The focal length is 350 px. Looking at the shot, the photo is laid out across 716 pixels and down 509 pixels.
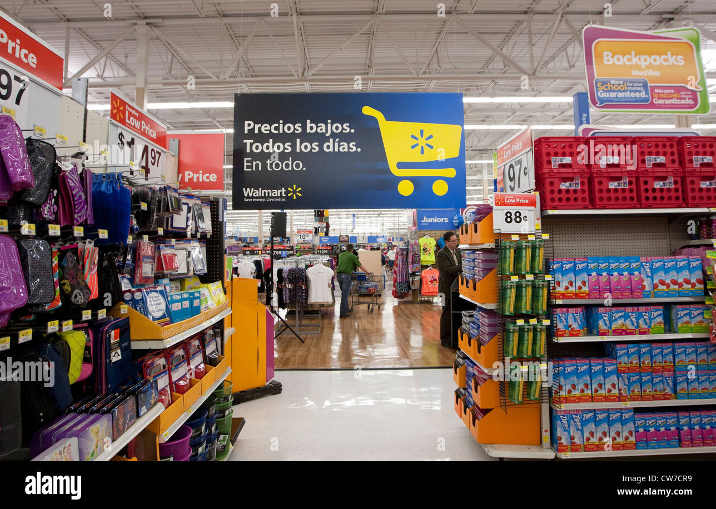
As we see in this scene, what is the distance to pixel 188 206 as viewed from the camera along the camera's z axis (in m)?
2.70

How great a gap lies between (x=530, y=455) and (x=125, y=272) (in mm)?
3072

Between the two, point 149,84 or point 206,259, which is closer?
point 206,259

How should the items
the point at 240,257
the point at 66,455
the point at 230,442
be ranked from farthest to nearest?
the point at 240,257 > the point at 230,442 > the point at 66,455

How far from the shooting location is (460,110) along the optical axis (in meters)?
2.41

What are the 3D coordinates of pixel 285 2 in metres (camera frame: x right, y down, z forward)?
(-1.58, -5.49, 7.64)

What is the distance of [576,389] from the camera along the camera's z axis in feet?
8.63

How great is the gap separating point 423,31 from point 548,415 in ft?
30.6

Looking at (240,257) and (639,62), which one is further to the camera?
(240,257)

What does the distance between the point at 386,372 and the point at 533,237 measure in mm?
3004

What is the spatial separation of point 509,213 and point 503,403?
1437 mm

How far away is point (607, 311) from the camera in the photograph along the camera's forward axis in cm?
264

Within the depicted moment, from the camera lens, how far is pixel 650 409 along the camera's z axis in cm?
283

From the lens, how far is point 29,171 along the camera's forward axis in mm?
1232

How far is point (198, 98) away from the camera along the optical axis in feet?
40.2

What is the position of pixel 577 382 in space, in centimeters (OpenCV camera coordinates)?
(164, 96, 263)

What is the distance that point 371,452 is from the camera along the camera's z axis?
2918 mm

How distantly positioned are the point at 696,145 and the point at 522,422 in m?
2.55

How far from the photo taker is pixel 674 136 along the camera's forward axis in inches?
115

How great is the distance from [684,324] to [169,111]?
15.6m

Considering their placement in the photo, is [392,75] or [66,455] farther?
[392,75]

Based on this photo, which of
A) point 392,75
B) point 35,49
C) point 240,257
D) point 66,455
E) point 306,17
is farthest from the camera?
point 240,257

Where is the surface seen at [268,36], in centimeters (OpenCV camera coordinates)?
(-233, -567, 915)
